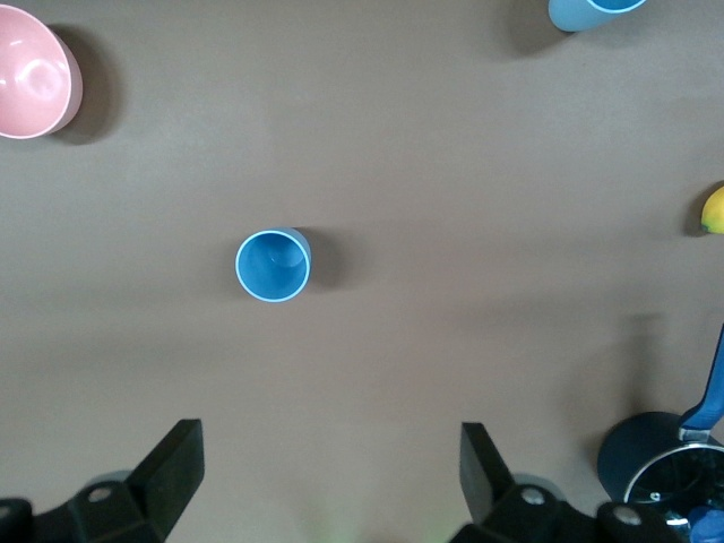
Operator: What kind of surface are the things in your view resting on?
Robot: They are resting on a plain, smooth greyish surface.
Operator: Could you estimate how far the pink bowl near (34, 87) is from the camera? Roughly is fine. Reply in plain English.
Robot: Relative to the camera, the pink bowl near (34, 87) sits at a depth of 20 in.
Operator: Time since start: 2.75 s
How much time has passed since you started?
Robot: 2.75 seconds have passed since I started.
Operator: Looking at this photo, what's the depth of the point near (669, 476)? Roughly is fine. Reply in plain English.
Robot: From the look of it, the point near (669, 476) is 22 in from the camera.
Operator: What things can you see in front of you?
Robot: I can see a pink bowl, two blue cups, a dark pot with a blue handle, part of a yellow object, and my black gripper fingers.
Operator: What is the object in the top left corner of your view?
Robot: It is a pink bowl, partly cut off by the edge of the picture.
